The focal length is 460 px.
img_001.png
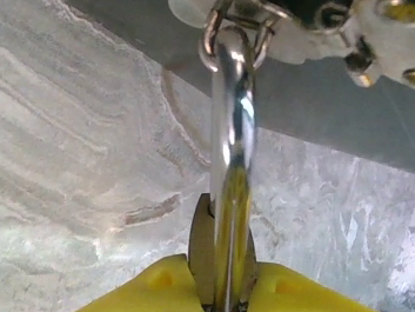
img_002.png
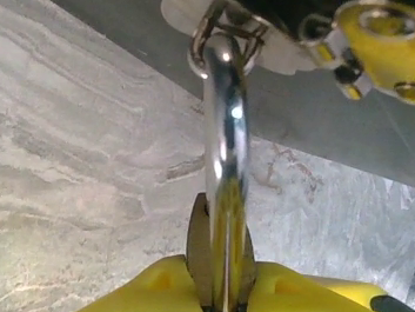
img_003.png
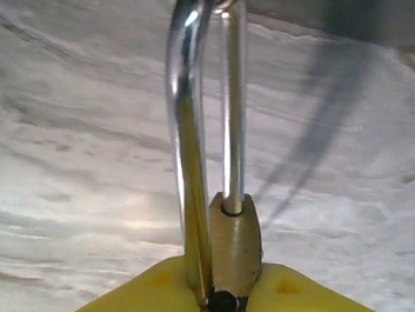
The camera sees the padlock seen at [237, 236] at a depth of 9 cm.
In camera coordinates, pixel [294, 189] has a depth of 14 cm.
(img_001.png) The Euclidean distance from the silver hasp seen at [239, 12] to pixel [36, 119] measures 6 cm.
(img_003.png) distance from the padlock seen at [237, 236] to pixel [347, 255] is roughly 7 cm
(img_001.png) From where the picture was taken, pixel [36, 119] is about 10 cm away.
